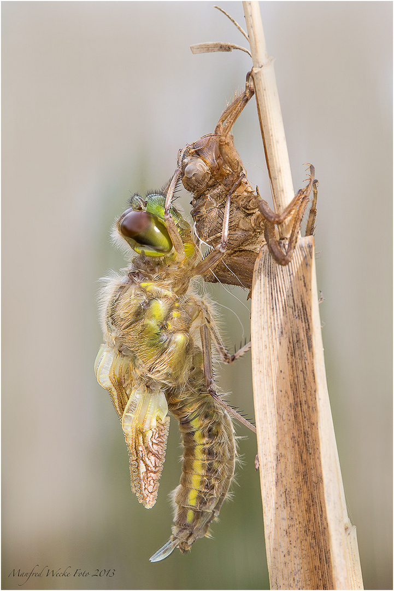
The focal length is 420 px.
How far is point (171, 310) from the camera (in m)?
0.037
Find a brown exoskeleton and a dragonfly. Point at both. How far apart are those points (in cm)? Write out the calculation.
Brown exoskeleton: at (246, 205), depth ≈ 3.3 cm
Dragonfly: at (169, 362), depth ≈ 3.7 cm
Gap across the image ≈ 1.4 cm
Depth gap = 3.7 − 3.3 = 0.4 cm
Total distance = √(gap across the image² + depth gap²) = √(1.4² + 0.4²) = 1.5 cm
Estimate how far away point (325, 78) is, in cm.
4.7
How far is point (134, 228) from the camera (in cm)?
3.5
